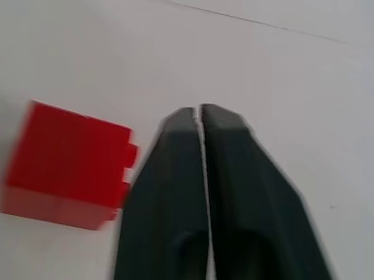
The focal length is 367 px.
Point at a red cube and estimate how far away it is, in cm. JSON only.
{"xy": [69, 166], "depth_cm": 12.3}
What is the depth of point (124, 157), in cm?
13.2
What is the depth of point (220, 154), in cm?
7.1
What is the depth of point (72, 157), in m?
0.125
